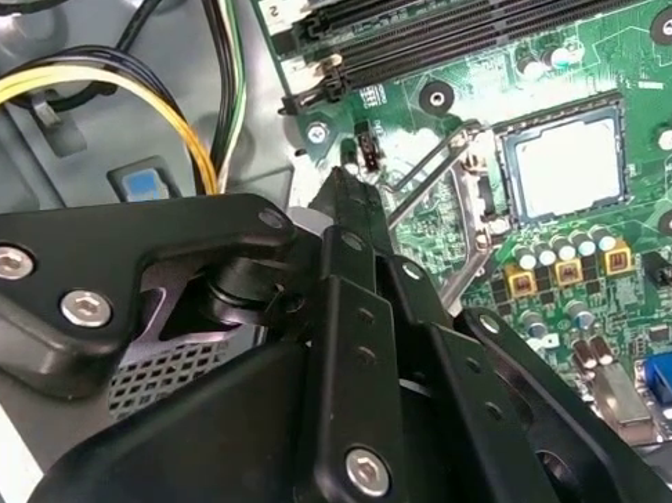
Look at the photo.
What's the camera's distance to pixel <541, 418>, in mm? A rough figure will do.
106 mm.
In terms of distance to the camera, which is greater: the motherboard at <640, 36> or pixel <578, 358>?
Pixel <578, 358>.
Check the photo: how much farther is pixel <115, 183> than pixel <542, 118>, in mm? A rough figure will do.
31 mm.
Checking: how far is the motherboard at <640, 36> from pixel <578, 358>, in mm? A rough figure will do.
134 mm.
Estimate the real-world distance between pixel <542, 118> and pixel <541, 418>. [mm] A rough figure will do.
121 mm.
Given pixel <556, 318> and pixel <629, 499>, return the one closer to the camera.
Pixel <629, 499>.
